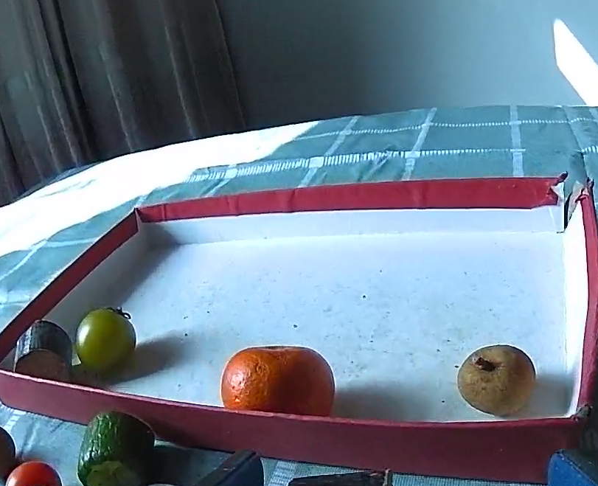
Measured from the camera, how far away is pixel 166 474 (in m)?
0.214

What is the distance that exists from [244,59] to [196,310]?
1146 millimetres

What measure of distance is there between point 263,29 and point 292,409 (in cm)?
123.1

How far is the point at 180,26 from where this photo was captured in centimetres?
126.7

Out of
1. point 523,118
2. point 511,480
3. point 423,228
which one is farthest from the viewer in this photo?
point 523,118

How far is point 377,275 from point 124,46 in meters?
1.028

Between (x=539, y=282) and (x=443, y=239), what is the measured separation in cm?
7.2

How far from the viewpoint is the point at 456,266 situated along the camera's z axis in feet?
0.970

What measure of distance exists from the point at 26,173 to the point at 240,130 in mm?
598

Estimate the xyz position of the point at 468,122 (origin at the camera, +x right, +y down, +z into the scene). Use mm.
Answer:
(169, -127, 543)

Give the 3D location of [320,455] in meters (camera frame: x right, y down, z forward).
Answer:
(0.006, 0.077, 0.192)

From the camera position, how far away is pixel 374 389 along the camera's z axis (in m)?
0.231

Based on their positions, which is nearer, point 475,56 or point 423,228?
point 423,228

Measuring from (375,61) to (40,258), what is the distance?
87.8 centimetres

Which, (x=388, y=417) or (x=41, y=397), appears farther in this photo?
(x=41, y=397)

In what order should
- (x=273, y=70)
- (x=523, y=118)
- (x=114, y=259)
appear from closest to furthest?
1. (x=114, y=259)
2. (x=523, y=118)
3. (x=273, y=70)

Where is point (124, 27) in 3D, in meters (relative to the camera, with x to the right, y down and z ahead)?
(-0.402, -0.485, 1.135)

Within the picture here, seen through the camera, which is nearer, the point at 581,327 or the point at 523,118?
the point at 581,327

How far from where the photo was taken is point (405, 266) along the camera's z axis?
12.13 inches

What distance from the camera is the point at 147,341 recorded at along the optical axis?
1.009 ft

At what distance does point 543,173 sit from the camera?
389 millimetres

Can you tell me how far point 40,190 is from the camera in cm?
75.7

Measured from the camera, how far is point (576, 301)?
0.768 ft
